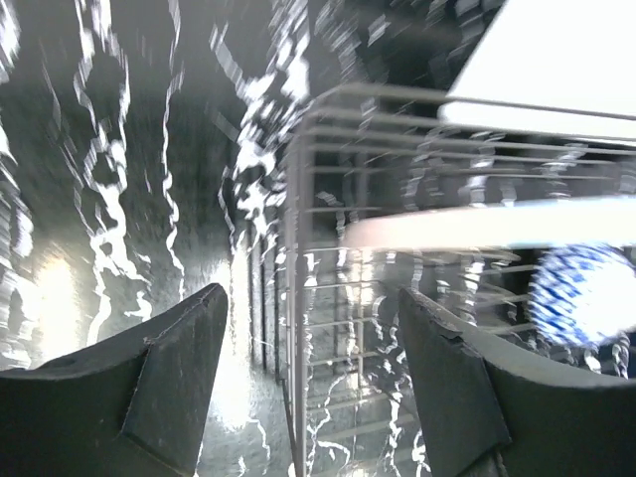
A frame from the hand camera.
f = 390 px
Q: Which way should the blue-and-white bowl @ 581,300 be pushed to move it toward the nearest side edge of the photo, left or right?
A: right
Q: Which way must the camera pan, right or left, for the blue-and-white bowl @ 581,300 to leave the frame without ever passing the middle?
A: left
